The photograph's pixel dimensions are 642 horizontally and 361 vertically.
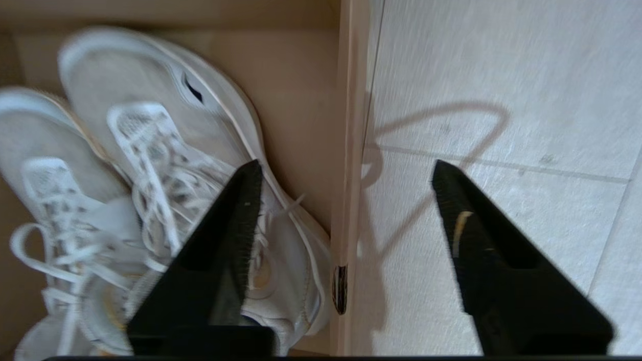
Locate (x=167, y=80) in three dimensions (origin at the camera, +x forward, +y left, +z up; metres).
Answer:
(0.251, 0.118, 0.077)

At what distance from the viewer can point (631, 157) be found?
0.808 feet

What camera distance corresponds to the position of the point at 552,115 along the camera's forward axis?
0.250 meters

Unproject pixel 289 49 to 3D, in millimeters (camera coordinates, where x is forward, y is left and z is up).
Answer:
(266, 26, 107)

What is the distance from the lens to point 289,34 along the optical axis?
0.264m

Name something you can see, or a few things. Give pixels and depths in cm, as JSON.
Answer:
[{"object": "shoe", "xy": [197, 129], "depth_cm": 25.2}]

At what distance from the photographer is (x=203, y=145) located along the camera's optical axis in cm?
25.1

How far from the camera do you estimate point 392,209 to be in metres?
0.288

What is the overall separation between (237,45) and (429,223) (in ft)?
0.726

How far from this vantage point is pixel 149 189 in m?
0.242

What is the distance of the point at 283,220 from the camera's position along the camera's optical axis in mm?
251

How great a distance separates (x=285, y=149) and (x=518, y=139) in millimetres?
188

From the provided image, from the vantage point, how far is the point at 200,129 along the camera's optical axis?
0.253 m

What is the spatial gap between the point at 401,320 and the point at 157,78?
297 millimetres

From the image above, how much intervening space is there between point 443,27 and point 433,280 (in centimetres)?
21.2
